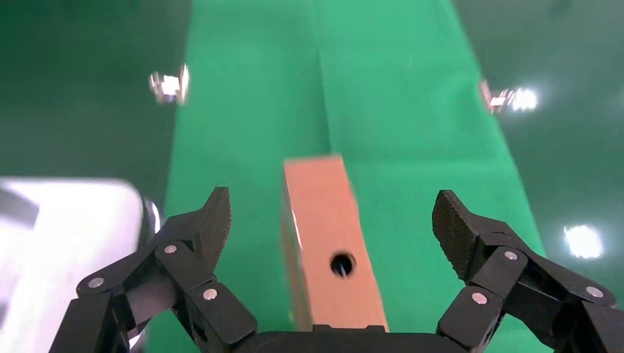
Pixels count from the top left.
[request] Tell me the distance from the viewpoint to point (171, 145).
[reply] Point (171, 145) is at a depth of 56.7 centimeters.
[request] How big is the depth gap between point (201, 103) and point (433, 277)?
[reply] Seen from the camera, point (201, 103) lies further off than point (433, 277) by about 13.4 centimeters.
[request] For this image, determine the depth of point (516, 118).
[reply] Point (516, 118) is at a depth of 59.3 centimeters.
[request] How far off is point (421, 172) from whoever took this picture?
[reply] Point (421, 172) is at a depth of 54.3 centimeters.
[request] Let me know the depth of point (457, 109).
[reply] Point (457, 109) appears at a camera distance of 60.8 centimeters.
